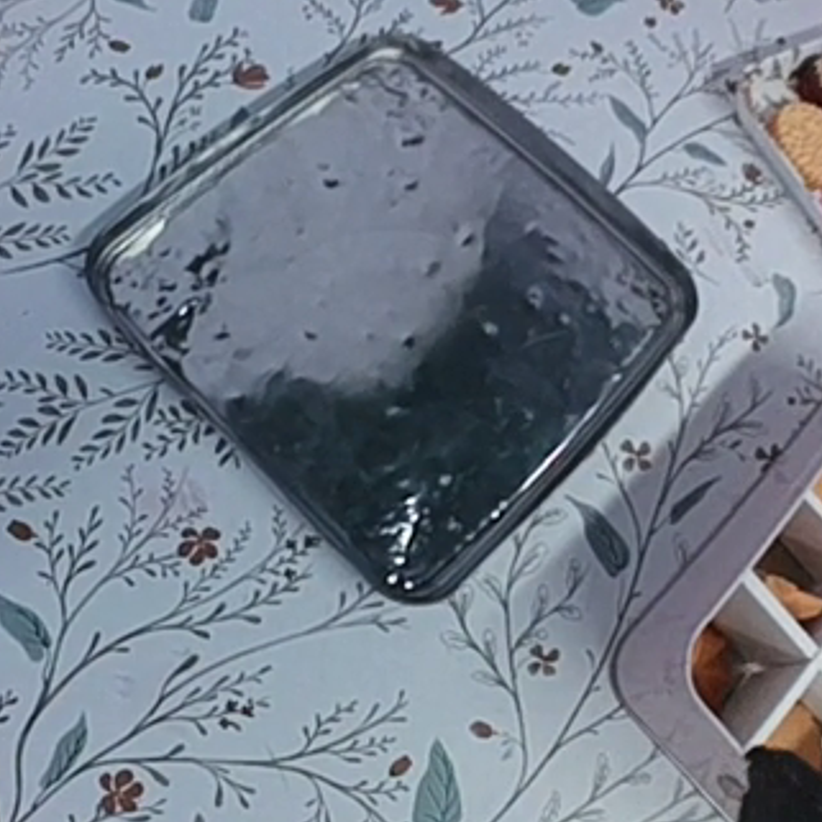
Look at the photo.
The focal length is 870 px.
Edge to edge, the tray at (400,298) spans 19.3 cm.
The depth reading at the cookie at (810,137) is 38.0 cm.
